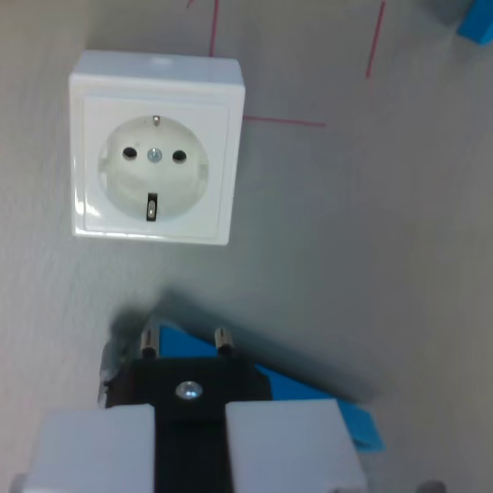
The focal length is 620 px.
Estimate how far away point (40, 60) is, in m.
0.257
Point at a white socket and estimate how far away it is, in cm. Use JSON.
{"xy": [155, 118], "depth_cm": 22.0}
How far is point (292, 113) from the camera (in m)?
0.266
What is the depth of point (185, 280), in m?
0.302
